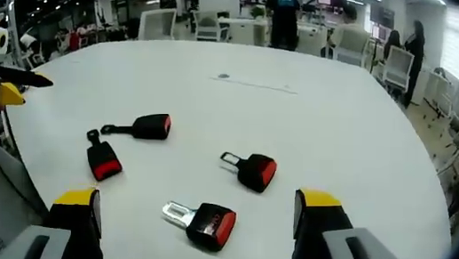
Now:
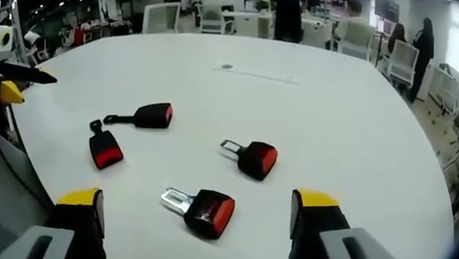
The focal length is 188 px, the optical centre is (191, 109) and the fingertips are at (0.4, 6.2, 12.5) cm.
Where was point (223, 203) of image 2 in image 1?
[224, 216]
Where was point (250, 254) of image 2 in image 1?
out of view
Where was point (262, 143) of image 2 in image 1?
[261, 156]
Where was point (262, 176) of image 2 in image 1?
[262, 189]
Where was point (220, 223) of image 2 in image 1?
[222, 236]
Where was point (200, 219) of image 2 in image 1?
[202, 233]
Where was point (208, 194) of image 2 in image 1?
[209, 207]
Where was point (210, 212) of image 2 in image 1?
[213, 225]
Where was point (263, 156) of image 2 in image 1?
[262, 168]
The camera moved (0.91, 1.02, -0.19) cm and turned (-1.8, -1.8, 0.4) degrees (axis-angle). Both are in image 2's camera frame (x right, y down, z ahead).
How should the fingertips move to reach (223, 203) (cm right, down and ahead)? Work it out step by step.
Match in image 1: (224, 216)
Lens distortion: too large to triangulate
Estimated depth: about 19.3 cm
Right of the camera: about 3.7 cm
Down from the camera: about 10.7 cm
From the fingertips = (right, down, depth) - fingertips = (3.7, 10.7, 19.3) - (0.4, 6.2, 12.5) = (3.3, 4.5, 6.8) cm
Between the fingers? no
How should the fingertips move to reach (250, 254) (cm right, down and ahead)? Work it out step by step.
Match in image 1: out of view, so can't triangulate
Estimated depth: about 15.5 cm
Right of the camera: about 6.6 cm
Down from the camera: about 16.1 cm
From the fingertips = (right, down, depth) - fingertips = (6.6, 16.1, 15.5) - (0.4, 6.2, 12.5) = (6.2, 9.9, 3.0) cm
Between the fingers? no
